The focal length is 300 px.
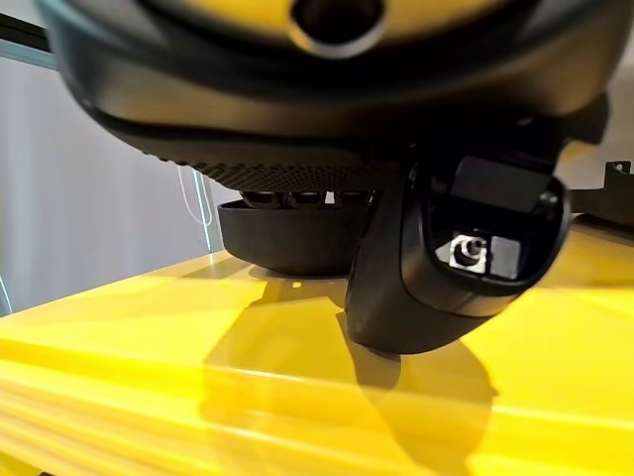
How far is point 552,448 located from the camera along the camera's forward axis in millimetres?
70

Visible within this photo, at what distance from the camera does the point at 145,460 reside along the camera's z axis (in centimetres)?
8.9

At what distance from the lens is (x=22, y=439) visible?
0.111m

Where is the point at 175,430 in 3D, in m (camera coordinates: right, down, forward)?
(-0.046, 0.054, 0.090)

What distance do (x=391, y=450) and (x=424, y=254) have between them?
0.173 ft

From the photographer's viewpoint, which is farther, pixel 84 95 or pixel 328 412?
pixel 328 412

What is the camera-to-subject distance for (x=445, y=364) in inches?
3.79

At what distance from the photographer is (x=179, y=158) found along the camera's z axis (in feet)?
0.217

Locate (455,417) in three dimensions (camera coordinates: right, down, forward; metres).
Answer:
(0.031, 0.042, 0.076)

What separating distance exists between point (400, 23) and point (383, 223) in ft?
0.120

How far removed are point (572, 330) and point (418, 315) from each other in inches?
3.43

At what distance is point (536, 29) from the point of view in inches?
1.49

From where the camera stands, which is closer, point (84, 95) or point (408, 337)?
point (84, 95)

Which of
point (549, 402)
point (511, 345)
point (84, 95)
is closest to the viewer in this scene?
point (84, 95)

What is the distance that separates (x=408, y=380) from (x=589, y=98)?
76mm

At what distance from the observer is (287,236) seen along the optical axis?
180mm

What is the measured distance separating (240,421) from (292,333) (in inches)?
1.55

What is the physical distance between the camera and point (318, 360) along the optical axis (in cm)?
10.1

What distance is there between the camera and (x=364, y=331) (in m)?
0.088

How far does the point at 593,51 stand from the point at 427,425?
0.081m

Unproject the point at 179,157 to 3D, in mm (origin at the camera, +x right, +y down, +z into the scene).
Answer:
(-33, -20, 66)

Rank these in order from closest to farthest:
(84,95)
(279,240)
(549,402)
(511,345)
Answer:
(84,95) → (549,402) → (511,345) → (279,240)

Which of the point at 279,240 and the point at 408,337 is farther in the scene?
the point at 279,240
